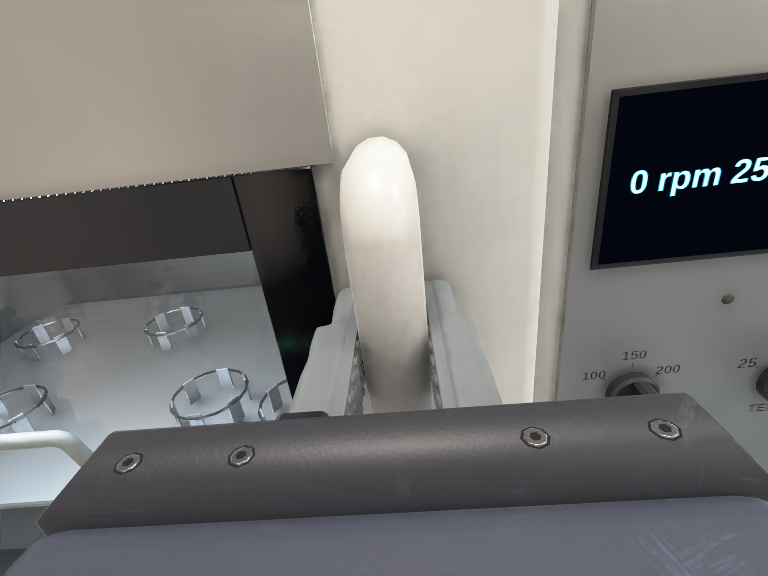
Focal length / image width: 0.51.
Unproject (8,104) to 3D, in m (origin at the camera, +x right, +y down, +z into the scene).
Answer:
(-0.123, -0.060, 0.131)

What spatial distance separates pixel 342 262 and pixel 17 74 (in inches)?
4.69

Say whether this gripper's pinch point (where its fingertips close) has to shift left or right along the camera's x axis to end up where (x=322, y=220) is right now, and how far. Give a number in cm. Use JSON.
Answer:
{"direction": "left", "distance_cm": 2.7}

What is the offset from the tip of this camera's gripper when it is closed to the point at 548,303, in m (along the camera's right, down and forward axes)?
(0.083, 0.001, 0.050)

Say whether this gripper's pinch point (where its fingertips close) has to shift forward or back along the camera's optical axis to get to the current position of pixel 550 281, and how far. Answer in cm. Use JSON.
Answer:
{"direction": "forward", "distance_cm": 4.4}

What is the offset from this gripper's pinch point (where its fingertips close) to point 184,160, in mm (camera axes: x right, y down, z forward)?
(-73, -51, -25)

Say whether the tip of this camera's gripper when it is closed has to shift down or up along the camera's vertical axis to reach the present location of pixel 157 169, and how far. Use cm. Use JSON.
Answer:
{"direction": "up", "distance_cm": 4.8}

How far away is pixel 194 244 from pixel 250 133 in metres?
0.047

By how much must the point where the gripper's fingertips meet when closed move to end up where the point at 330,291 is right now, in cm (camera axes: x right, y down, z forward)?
(-2.6, -0.6, -0.6)

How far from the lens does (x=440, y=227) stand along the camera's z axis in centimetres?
14.9

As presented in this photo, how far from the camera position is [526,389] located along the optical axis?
0.183 metres

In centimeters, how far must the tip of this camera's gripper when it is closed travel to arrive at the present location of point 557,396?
13.5

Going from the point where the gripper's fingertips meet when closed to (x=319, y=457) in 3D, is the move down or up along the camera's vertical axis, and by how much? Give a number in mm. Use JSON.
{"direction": "down", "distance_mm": 22}

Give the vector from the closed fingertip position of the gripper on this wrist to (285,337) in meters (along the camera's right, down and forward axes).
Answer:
(-0.046, 0.014, 0.004)

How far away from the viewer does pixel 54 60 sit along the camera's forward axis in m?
0.126

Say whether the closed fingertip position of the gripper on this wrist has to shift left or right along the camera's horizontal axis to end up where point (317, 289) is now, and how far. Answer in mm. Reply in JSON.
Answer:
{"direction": "left", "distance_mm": 31}

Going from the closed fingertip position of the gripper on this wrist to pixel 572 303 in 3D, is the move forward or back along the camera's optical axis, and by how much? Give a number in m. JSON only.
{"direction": "forward", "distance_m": 0.046}

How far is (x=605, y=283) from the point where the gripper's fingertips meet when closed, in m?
0.116

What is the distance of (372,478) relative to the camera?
0.207ft
